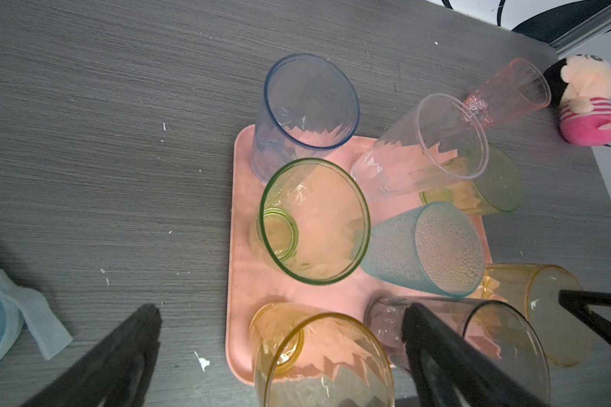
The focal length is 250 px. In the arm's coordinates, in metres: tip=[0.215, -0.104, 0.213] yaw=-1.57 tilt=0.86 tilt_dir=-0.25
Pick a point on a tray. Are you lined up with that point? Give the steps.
Tray: at (259, 284)
Where the gripper would land, going straight down: (226, 292)
Error right in the picture ~ 0.036 m
Error up in the picture ~ 0.006 m
Picture right, in the arm's axes = (cos(yaw), sin(yaw)) = (cos(-1.57), sin(-1.57)) = (0.001, -1.000)
Picture up, in the arm's axes = (-sin(yaw), cos(yaw)) = (1.000, 0.001)
Move = error right * picture right + error up * picture up = 0.036 * (0.001, -1.000) + 0.006 * (1.000, 0.001) = (0.006, -0.036) m
Goal = tip + move = (0.215, -0.104) + (0.006, -0.036) = (0.221, -0.140) m
Distance to move = sqrt(0.006**2 + (-0.036)**2) = 0.036 m
Lined up (within 0.02 m)? 0.036 >= 0.02, so no
